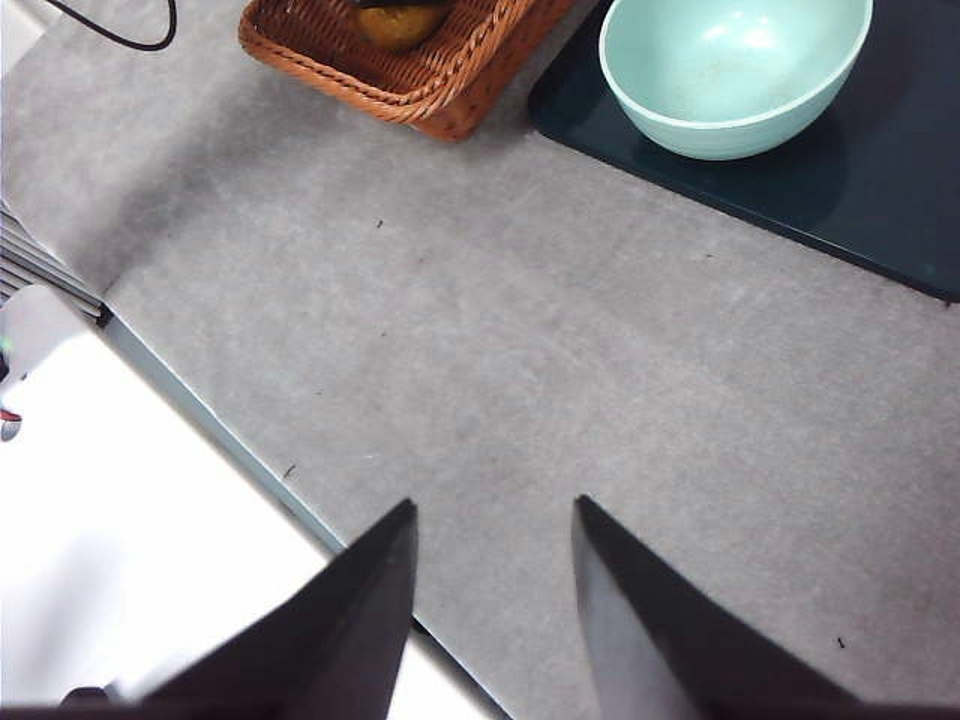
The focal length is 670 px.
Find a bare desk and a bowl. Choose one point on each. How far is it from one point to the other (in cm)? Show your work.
Bare desk: at (602, 377), depth: about 33.4 cm
Bowl: at (734, 69), depth: about 37.3 cm
Offset in the image plane: about 18.5 cm
Depth offset = 37.3 - 33.4 = 3.9 cm
Total distance = sqrt(offset in the image plane^2 + depth offset^2) = sqrt(18.5^2 + 3.9^2) = 18.9 cm
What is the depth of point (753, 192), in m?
0.342
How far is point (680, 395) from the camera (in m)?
0.318
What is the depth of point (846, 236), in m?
0.316
